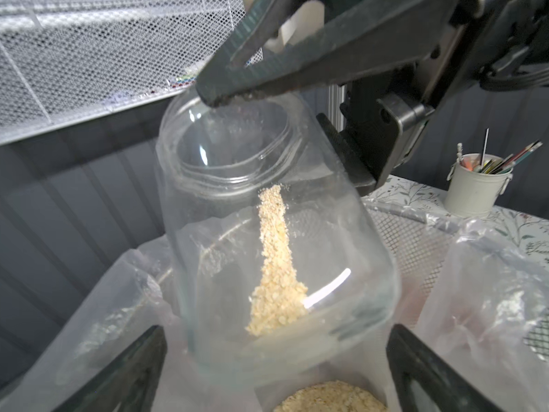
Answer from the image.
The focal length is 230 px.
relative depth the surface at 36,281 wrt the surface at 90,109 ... 11.8 cm
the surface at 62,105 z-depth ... 28.3 cm
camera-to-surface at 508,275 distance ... 12.8 cm
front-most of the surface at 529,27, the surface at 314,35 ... the surface at 314,35
